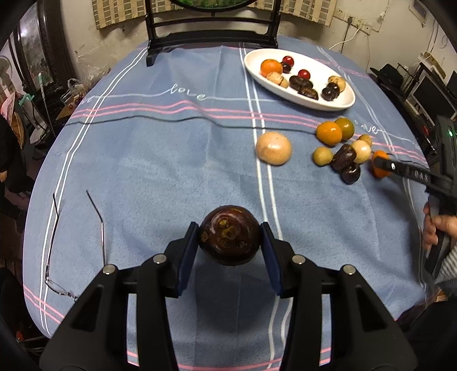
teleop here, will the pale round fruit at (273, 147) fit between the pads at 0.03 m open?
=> No
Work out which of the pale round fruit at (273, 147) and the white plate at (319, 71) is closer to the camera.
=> The pale round fruit
